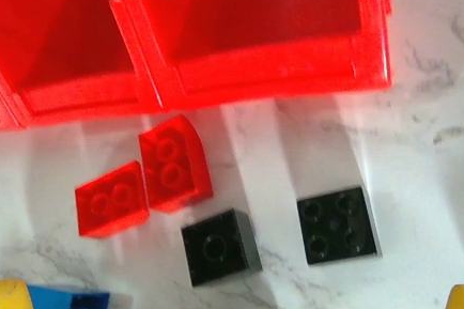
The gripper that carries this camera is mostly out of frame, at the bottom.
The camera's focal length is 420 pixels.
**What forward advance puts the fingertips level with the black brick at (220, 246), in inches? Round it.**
4 in in the pointing direction.

